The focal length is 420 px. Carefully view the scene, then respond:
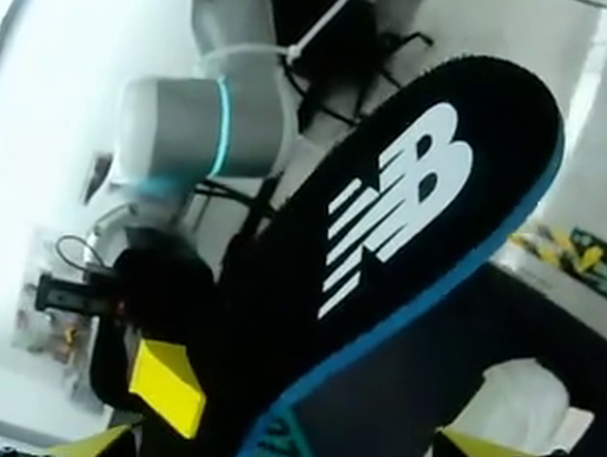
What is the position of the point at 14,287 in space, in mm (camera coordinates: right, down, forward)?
(-2376, 427, 2826)

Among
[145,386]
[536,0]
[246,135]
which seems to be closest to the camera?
[145,386]

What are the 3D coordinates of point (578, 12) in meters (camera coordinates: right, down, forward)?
(1.130, -0.926, 1.282)

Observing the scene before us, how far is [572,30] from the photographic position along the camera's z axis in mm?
1301

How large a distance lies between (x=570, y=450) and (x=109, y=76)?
3092 mm

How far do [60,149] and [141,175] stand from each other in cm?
284.0

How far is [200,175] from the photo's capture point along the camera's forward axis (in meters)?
0.384

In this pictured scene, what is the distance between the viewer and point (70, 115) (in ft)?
8.484

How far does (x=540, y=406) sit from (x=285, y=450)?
1.428ft

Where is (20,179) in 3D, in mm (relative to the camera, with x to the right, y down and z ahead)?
(-2101, -431, 2604)

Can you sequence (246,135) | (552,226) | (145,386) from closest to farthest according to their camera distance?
(145,386)
(246,135)
(552,226)

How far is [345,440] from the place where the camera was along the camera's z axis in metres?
0.558

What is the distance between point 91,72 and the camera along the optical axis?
2.547 meters

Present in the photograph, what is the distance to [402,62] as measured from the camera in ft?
7.677

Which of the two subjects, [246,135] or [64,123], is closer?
[246,135]

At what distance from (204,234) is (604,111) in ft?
9.124

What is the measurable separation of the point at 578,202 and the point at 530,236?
20.6cm

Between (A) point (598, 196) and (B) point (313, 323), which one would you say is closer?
(B) point (313, 323)

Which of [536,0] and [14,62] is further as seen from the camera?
[14,62]

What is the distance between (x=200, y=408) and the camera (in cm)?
13.9

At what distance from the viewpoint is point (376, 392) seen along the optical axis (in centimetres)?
54.7

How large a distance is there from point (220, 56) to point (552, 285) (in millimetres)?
1157

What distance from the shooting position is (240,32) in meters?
0.394
